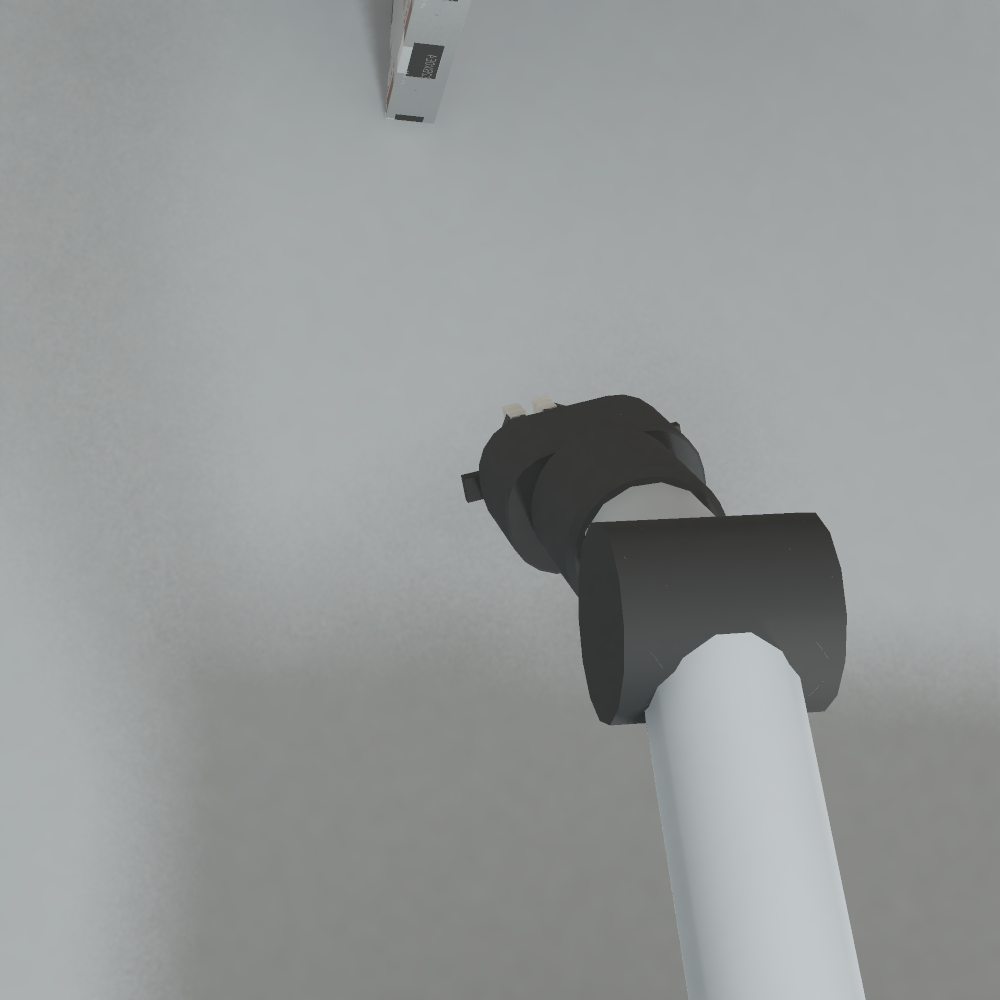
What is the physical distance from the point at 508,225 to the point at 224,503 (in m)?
0.429

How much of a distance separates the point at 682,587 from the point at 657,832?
1428mm

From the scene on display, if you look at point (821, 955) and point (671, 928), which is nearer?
point (821, 955)

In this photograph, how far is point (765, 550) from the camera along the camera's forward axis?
682mm

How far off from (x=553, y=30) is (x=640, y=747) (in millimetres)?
790

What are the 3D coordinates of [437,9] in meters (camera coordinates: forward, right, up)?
(1.960, -0.059, 0.466)

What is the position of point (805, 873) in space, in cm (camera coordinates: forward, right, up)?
(62.7, 9.3, -11.4)

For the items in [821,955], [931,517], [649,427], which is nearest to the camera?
[821,955]

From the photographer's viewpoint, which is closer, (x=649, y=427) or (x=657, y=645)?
(x=657, y=645)

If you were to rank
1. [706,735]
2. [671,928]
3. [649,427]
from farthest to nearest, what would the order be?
[671,928]
[649,427]
[706,735]

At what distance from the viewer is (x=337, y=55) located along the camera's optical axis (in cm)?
221.2

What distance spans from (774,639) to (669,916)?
1420 millimetres

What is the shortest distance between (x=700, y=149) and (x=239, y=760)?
2.721ft

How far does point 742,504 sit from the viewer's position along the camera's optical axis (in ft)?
7.090

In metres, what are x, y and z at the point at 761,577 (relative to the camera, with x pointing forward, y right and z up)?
(0.676, 0.086, -0.025)

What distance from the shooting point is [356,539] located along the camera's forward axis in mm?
2087

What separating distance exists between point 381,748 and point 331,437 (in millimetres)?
322

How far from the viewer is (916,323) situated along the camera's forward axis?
224.3 cm

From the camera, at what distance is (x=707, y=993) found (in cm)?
61.6

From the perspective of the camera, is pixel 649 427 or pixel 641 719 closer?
pixel 641 719

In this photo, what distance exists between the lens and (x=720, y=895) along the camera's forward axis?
0.625 m

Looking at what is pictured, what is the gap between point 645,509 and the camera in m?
0.738

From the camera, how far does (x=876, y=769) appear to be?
6.937 ft
